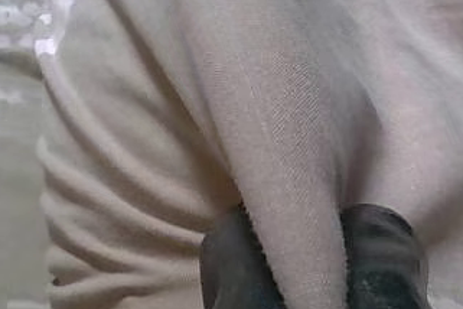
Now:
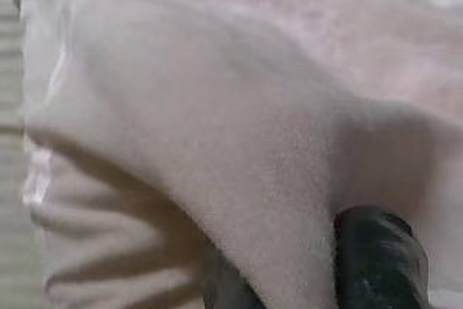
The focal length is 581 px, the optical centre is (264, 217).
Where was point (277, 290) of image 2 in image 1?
moved
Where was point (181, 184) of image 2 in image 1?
moved
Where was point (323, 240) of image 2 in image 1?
moved
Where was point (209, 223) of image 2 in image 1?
moved
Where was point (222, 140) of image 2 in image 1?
moved
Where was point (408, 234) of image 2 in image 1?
on the gripper
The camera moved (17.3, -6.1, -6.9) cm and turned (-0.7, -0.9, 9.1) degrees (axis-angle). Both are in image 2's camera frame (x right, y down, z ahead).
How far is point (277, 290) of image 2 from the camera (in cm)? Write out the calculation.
Match in image 1: it moved, so can't triangulate
Depth by eye: about 6.4 cm
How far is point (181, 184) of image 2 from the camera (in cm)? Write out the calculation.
Match in image 1: it moved, so can't triangulate
Depth by eye: about 8.1 cm
